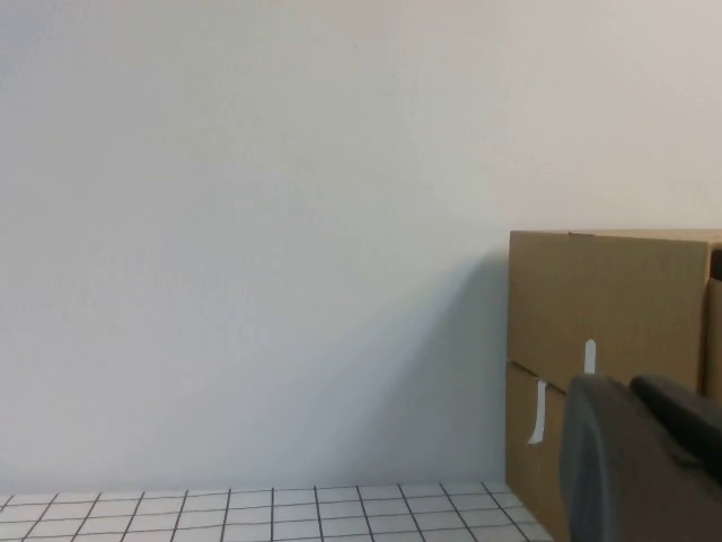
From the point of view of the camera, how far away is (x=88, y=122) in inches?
21.67

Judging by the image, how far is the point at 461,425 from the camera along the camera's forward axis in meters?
0.613

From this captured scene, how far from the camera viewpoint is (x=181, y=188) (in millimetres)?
564

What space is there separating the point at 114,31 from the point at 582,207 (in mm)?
414

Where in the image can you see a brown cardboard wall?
[609, 305]

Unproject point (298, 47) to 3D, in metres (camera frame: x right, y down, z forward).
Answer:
(-0.045, -0.189, 0.559)

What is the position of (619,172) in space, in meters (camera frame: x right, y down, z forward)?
(0.231, -0.094, 0.598)

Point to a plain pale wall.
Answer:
[247,227]

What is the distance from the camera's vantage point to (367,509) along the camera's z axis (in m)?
0.553

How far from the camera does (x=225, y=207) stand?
0.569 metres

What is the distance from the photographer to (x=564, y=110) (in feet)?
1.924

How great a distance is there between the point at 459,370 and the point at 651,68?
1.009ft

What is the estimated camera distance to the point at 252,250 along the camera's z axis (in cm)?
57.5

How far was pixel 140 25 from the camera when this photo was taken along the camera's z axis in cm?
54.5

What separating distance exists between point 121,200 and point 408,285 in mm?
249

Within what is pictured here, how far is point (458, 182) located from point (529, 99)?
9.1cm
